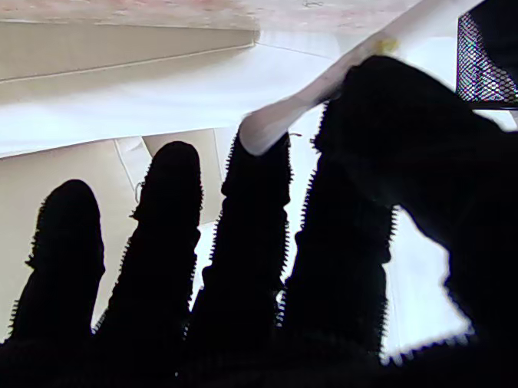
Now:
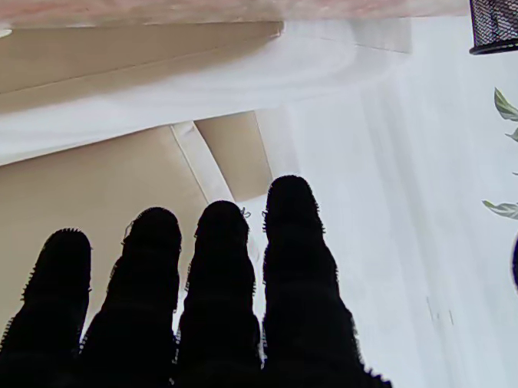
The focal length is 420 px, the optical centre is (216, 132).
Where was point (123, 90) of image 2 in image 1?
[64, 97]
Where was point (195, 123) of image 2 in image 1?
[143, 139]
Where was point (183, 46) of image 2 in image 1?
[139, 51]
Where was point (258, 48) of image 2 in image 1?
[227, 58]
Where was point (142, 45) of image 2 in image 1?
[91, 47]
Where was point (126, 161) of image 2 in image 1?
[60, 176]
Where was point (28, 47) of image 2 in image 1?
out of view
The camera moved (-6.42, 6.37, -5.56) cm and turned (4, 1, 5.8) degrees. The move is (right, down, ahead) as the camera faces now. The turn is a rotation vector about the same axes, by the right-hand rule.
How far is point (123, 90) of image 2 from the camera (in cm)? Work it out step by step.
Same point in image 1: (64, 97)
Lens distortion: small
Corrected for the turn = (64, 97) rotated by (-4, -1, -5.8) degrees = (55, 142)
Parallax in x = 55 - 123 = -68 px
Pixels from centre = 55 - 216 = -161 px
Depth = (focal length · move right - pixels from centre · move ahead) / parallax = (420 · (-6.42) - (-161) · (-5.56)) / (-68) = (-2696.4 - 895.16) / (-68) = -3591.56 / (-68) = 52.8 cm
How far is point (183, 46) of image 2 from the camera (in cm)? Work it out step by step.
Same point in image 1: (139, 51)
Lens distortion: small
Corrected for the turn = (139, 51) rotated by (-4, -1, -5.8) degrees = (126, 89)
Parallax in x = 126 - 183 = -57 px
Pixels from centre = 126 - 216 = -90 px
Depth = (focal length · move right - pixels from centre · move ahead) / parallax = (420 · (-6.42) - (-90) · (-5.56)) / (-57) = (-2696.4 - 500.4) / (-57) = -3196.8 / (-57) = 56.1 cm
